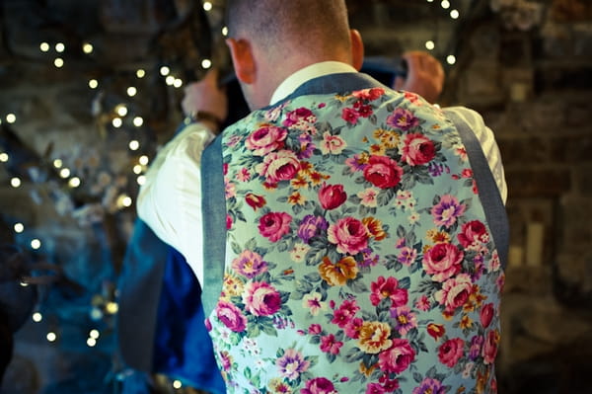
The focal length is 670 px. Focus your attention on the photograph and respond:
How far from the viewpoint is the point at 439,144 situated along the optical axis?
1091mm

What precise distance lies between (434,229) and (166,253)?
0.59 m

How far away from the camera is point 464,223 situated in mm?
1072

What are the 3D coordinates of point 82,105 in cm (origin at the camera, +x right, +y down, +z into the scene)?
(-65, -28, 205)

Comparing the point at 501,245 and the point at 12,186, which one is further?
the point at 12,186

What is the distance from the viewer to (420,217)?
106 centimetres

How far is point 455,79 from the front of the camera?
209 cm

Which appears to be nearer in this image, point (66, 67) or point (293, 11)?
point (293, 11)

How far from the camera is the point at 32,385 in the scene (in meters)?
1.97

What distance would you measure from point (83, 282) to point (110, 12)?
82 cm

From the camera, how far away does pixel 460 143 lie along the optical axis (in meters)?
1.10

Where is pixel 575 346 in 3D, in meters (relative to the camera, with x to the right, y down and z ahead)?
(0.91, 0.48, 2.18)

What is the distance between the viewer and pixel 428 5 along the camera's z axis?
78.4 inches

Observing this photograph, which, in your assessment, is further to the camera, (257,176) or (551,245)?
(551,245)

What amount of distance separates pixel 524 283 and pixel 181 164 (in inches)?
57.3

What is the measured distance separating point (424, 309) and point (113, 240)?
125 cm

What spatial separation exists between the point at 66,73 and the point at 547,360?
1761 millimetres

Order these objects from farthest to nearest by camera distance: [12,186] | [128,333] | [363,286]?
1. [12,186]
2. [128,333]
3. [363,286]

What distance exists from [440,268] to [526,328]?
1287mm

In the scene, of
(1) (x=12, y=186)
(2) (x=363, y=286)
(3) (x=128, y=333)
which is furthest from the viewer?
(1) (x=12, y=186)

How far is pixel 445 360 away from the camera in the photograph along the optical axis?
106cm

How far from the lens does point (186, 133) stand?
4.10 feet

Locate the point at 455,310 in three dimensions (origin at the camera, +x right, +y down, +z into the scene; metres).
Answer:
(0.25, 0.18, 1.06)
